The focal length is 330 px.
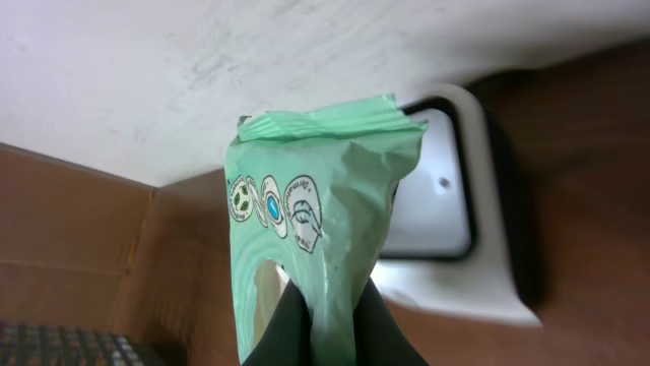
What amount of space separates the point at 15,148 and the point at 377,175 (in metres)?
0.892

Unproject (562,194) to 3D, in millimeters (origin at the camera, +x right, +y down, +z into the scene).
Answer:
(143, 8, 194)

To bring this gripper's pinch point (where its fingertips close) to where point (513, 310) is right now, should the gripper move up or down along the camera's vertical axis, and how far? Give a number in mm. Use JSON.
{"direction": "down", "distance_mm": 30}

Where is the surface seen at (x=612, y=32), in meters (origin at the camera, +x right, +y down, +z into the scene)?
(0.170, -0.087, 0.191)

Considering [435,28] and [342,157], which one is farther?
[435,28]

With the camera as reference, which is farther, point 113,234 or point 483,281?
point 113,234

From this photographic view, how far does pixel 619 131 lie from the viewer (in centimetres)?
18.4

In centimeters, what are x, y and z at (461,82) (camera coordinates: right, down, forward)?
(10.9, -7.7, 25.5)

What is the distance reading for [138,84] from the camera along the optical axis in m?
0.343

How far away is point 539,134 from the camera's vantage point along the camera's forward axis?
214 mm

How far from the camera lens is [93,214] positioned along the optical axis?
76.0cm

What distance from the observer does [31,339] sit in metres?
0.435

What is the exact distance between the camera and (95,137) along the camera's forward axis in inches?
21.29

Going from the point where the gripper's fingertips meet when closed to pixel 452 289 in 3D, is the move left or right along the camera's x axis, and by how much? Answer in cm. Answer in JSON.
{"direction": "right", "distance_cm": 6.5}

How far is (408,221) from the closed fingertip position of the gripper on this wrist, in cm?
9.7

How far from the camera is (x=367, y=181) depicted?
3.13 inches

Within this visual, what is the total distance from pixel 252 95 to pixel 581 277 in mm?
292

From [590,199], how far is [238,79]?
0.279m

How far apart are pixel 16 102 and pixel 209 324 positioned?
1.313ft

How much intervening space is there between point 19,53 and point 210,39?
218 mm

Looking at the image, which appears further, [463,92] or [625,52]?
[625,52]

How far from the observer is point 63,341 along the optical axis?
17.86 inches

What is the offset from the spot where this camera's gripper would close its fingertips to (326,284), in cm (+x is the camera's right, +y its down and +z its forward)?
(0.1, -1.2, -2.0)

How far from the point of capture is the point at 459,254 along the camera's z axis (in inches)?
6.17

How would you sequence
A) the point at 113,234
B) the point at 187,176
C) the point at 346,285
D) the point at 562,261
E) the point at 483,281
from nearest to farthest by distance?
the point at 346,285 → the point at 483,281 → the point at 562,261 → the point at 187,176 → the point at 113,234

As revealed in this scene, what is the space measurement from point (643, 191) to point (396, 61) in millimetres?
163

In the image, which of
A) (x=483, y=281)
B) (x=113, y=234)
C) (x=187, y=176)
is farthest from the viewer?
(x=113, y=234)
